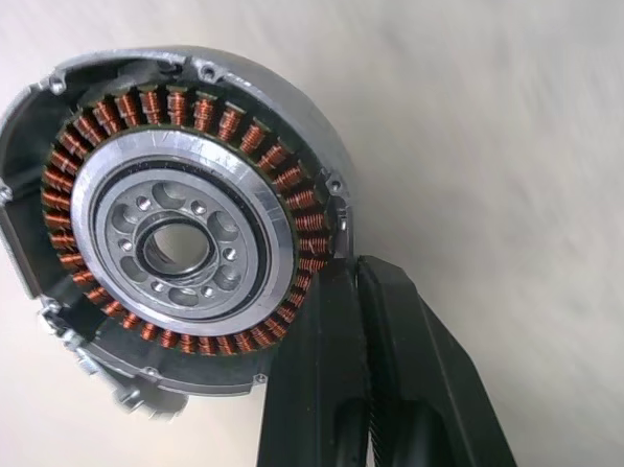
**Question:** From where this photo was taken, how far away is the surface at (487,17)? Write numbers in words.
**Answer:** Four inches.

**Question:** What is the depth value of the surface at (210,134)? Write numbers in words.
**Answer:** Three inches.

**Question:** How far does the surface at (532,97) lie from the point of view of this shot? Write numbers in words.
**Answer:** Four inches.

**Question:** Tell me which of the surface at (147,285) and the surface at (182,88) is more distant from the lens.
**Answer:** The surface at (147,285).

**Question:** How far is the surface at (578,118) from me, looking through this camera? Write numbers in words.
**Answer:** Four inches.

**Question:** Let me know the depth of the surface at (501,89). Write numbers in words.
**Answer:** Four inches.

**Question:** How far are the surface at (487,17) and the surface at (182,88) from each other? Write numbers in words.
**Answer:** Three inches.

